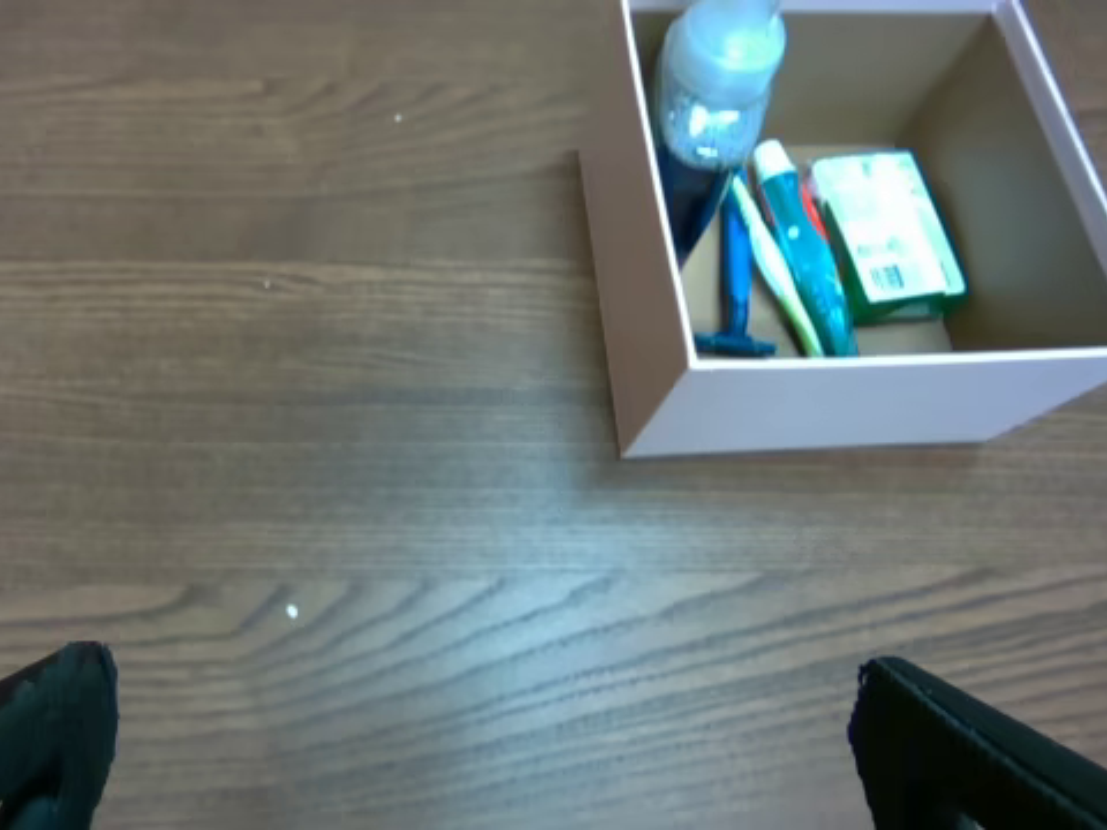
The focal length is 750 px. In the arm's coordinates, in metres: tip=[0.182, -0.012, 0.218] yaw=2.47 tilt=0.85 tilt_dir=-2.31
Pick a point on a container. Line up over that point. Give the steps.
Container: pixel (916, 77)
Spot straight below the gripper: (442, 711)
Gap right in the picture ≈ 0.231 m
Gap up in the picture ≈ 0.302 m
Picture right, in the arm's axes = (cos(yaw), sin(yaw)) = (cos(2.47), sin(2.47)) = (-0.783, 0.622)
Picture up, in the arm's axes = (-sin(yaw), cos(yaw)) = (-0.622, -0.783)
Move = gap right * picture right + gap up * picture up = 0.231 * (-0.783, 0.622) + 0.302 * (-0.622, -0.783) = (-0.369, -0.093) m
Goal = tip + move = (0.182, -0.012) + (-0.369, -0.093) = (-0.187, -0.105) m
Distance to move = sqrt((-0.369)^2 + (-0.093)^2) = 0.381 m
Lined up before moving (within 0.02 m)? 0.381 >= 0.02, so no
